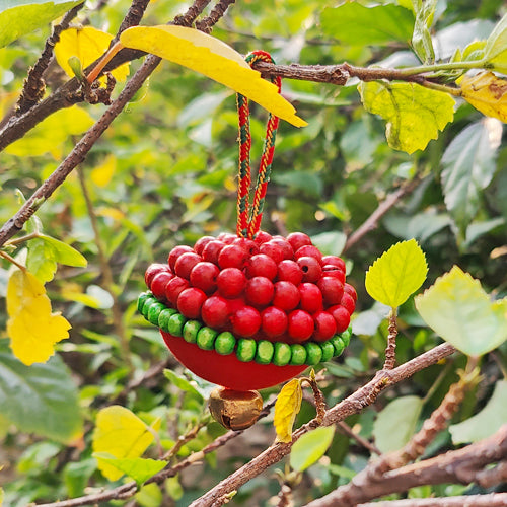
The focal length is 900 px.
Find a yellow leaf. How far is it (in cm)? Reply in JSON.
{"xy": [211, 64], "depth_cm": 24.3}
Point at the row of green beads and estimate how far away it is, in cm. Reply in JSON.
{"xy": [240, 345], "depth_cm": 29.2}
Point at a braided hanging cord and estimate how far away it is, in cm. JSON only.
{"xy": [244, 160], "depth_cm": 31.5}
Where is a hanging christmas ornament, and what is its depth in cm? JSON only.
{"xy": [250, 297], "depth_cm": 29.8}
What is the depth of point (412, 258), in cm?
29.1
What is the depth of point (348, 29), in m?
0.407
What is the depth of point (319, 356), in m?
0.297
